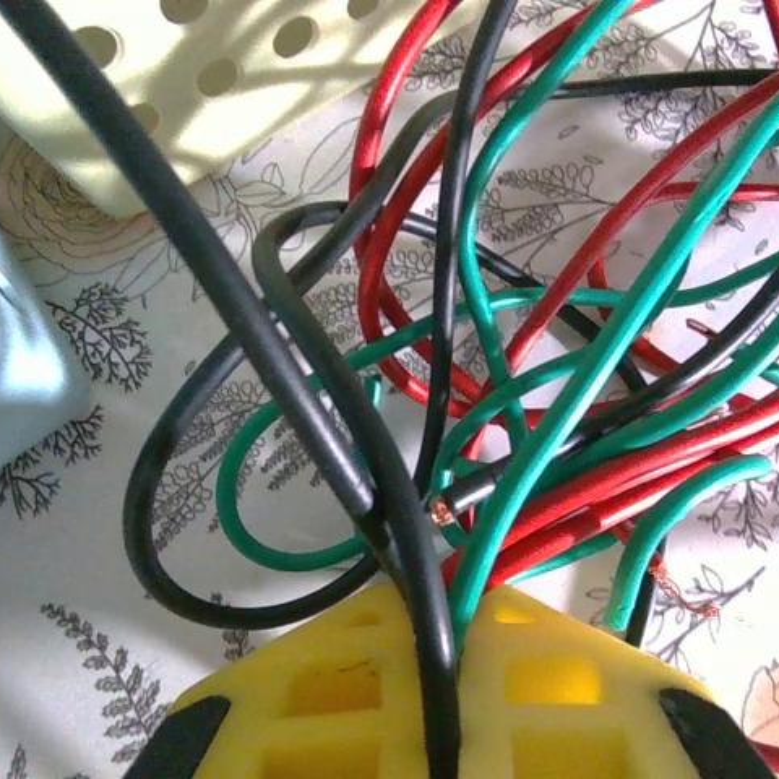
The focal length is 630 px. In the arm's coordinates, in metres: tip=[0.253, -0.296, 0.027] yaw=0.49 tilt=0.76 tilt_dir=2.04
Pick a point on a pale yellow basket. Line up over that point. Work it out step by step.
Pale yellow basket: at (216, 73)
Where the gripper would land: (443, 619)
Gap right in the picture: about -0.036 m
Gap up in the picture: about 0.085 m
Picture right, in the arm's axes = (cos(yaw), sin(yaw)) = (cos(0.49), sin(0.49)) = (0.882, 0.471)
Picture up, in the arm's axes = (-sin(yaw), cos(yaw)) = (-0.471, 0.882)
Move = gap right * picture right + gap up * picture up = -0.036 * (0.882, 0.471) + 0.085 * (-0.471, 0.882) = (-0.072, 0.058) m
New position = tip + move = (0.253, -0.296) + (-0.072, 0.058) = (0.181, -0.238) m
Length of the move = sqrt((-0.072)^2 + 0.058^2) = 0.092 m
Lined up before moving (within 0.02 m)? 0.092 >= 0.02, so no
